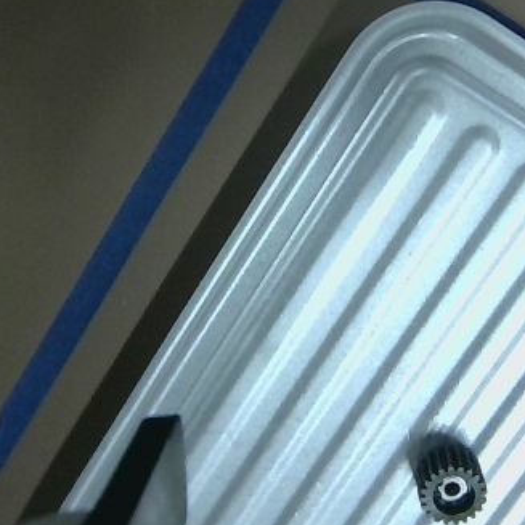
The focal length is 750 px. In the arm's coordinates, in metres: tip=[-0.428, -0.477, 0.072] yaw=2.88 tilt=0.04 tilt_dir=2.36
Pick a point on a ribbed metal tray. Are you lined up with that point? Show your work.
Ribbed metal tray: pixel (477, 252)
Going straight down, the gripper lands at: (381, 316)
Gap right in the image ≈ 0.030 m
Gap up in the image ≈ 0.020 m
Image right, in the arm's axes = (cos(yaw), sin(yaw)) = (cos(2.88), sin(2.88)) = (-0.966, 0.259)
Image up, in the arm's axes = (-sin(yaw), cos(yaw)) = (-0.259, -0.966)
Move = gap right × image right + gap up × image up = 0.030 × (-0.966, 0.259) + 0.020 × (-0.259, -0.966) = (-0.034, -0.012) m
Goal = tip + move = (-0.428, -0.477) + (-0.034, -0.012) = (-0.462, -0.489) m
Length of the move = √((-0.034)² + (-0.012)²) = 0.036 m
Lined up (within 0.02 m)? 0.036 ≥ 0.02, so no
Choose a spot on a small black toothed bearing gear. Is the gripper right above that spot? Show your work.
Small black toothed bearing gear: pixel (448, 474)
Going straight down, the gripper lands at: (381, 316)
Gap right in the image ≈ 0.019 m
Gap up in the image ≈ -0.048 m
Image right, in the arm's axes = (cos(yaw), sin(yaw)) = (cos(2.88), sin(2.88)) = (-0.966, 0.259)
Image up, in the arm's axes = (-sin(yaw), cos(yaw)) = (-0.259, -0.966)
Move = gap right × image right + gap up × image up = 0.019 × (-0.966, 0.259) + (-0.048) × (-0.259, -0.966) = (-0.006, 0.051) m
Goal = tip + move = (-0.428, -0.477) + (-0.006, 0.051) = (-0.434, -0.426) m
Length of the move = √((-0.006)² + 0.051²) = 0.051 m
Lined up (within 0.02 m)? 0.051 ≥ 0.02, so no
